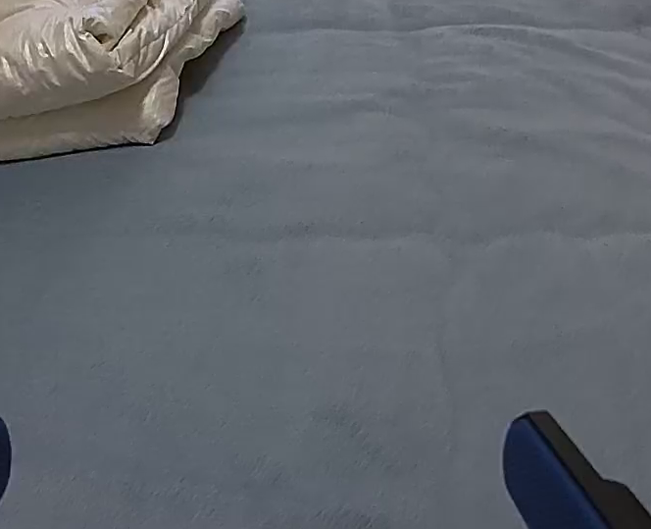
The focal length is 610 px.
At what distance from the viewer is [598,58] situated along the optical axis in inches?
23.19

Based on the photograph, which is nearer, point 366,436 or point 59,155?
point 366,436

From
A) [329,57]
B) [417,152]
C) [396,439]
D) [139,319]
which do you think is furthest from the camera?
[329,57]

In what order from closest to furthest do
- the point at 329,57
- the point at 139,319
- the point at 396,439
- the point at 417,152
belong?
the point at 396,439
the point at 139,319
the point at 417,152
the point at 329,57

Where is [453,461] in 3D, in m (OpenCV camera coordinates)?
(0.068, 0.103, 0.303)

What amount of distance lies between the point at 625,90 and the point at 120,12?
507mm

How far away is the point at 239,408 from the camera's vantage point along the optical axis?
0.34 m

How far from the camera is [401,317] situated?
37.7cm

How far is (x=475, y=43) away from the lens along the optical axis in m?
0.63

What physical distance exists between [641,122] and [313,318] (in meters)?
0.37

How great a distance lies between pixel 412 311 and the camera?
1.242 ft

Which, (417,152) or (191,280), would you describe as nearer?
(191,280)

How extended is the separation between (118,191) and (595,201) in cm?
39.1

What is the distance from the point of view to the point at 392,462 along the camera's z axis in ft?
1.01

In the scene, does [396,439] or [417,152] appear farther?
[417,152]

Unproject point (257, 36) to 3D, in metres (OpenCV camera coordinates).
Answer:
(-0.078, -0.271, 0.688)

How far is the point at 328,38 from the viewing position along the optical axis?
66.4 cm

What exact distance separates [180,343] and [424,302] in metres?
0.16

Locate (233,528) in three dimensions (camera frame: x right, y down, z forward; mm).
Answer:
(-44, 134, 286)

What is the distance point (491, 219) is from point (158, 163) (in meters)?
0.29

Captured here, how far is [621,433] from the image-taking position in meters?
0.30

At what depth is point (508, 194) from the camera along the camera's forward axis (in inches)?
17.63

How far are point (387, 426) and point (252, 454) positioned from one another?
7.5 centimetres
